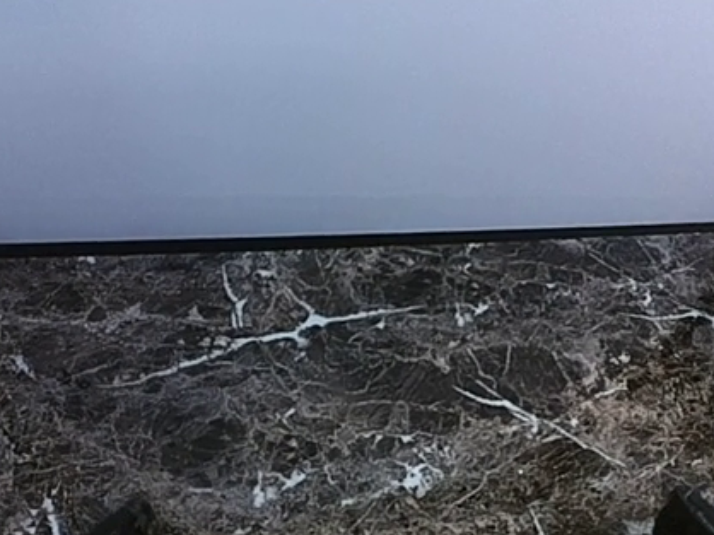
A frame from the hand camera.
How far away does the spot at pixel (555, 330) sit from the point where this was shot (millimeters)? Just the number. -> 554
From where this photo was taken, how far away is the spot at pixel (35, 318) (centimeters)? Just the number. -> 44.5
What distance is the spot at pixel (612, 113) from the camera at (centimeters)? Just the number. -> 57.2
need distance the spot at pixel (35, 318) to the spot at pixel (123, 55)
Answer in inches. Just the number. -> 9.0
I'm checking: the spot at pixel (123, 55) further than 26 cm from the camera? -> Yes.
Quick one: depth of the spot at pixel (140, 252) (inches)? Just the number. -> 20.5
